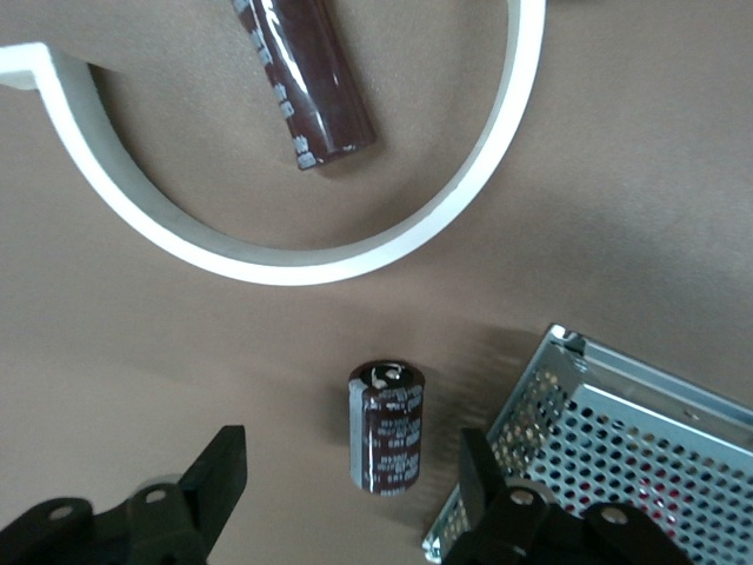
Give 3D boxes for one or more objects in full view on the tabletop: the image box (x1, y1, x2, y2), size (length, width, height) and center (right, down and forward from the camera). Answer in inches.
1. brown cylindrical capacitor: [348, 361, 425, 496], [1.8, 1.1, 1.1], [0.2, 2.3, 7.4] in

